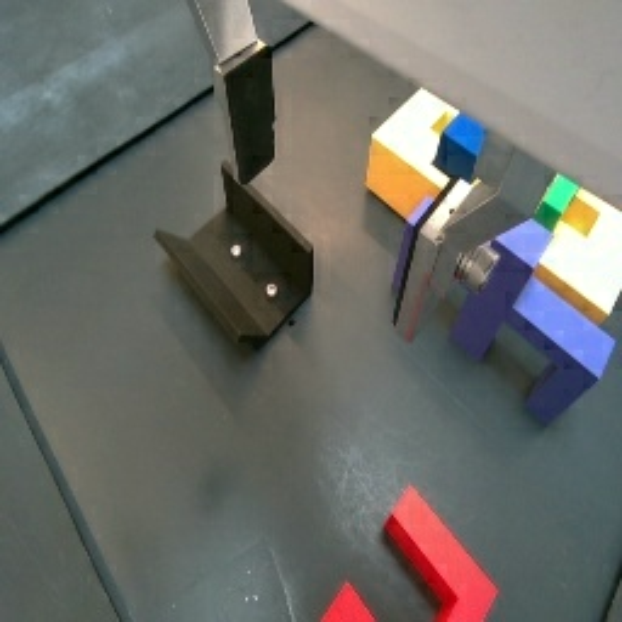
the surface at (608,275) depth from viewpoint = 30.0 cm.
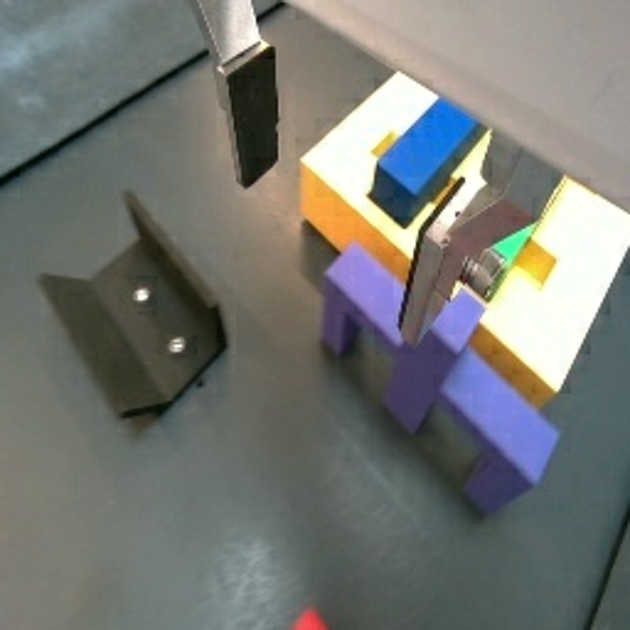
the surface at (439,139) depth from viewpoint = 29.9 cm.
